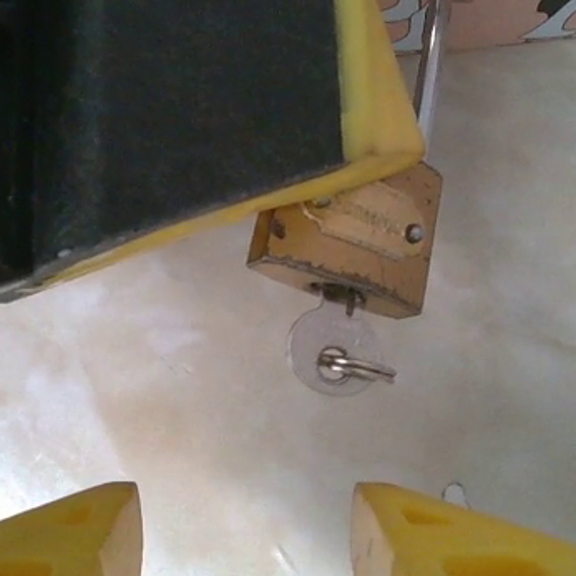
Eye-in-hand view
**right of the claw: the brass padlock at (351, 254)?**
Yes

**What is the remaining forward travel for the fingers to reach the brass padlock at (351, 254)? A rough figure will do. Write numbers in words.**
One inch

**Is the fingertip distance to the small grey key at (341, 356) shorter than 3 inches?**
Yes

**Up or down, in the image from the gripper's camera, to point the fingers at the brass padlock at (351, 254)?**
Up

